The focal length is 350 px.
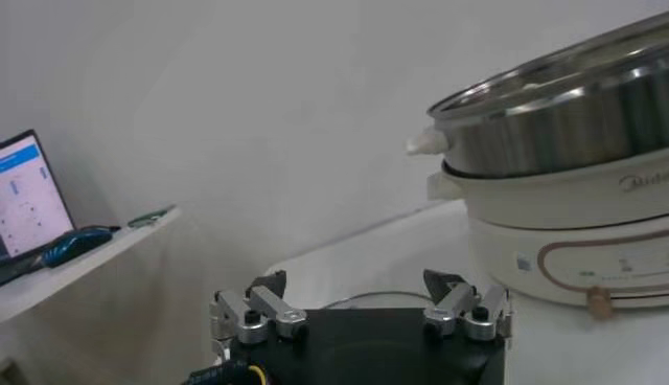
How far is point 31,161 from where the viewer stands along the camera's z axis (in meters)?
0.738

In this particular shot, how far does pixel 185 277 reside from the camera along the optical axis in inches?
34.25

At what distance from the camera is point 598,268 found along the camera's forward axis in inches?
11.53

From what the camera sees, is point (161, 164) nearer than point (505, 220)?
No

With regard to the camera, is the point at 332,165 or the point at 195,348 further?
the point at 195,348

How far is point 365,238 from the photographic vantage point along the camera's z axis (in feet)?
2.412

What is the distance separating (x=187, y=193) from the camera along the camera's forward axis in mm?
803

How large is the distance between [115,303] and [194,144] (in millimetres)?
510

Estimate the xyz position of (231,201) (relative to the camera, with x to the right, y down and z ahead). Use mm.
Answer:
(-238, 8, 796)

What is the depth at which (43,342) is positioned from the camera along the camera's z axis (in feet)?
3.234

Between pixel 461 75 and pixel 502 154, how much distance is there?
41.4cm

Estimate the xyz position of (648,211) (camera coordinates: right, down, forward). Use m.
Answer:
(0.244, 0.011, 0.265)

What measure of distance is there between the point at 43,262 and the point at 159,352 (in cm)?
53.0

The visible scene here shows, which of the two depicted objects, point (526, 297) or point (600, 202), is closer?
point (600, 202)

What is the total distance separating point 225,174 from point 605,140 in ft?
2.266

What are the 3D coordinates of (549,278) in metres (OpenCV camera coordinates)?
(0.205, 0.077, 0.326)

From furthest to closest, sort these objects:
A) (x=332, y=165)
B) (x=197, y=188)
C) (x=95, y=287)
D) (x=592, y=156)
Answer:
(x=95, y=287)
(x=197, y=188)
(x=332, y=165)
(x=592, y=156)

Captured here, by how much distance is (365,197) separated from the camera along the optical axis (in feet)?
2.487

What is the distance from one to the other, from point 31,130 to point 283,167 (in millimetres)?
543

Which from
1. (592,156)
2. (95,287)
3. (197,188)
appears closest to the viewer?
(592,156)

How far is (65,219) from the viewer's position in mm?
745

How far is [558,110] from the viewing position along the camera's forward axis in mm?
265

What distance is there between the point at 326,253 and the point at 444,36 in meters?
0.487
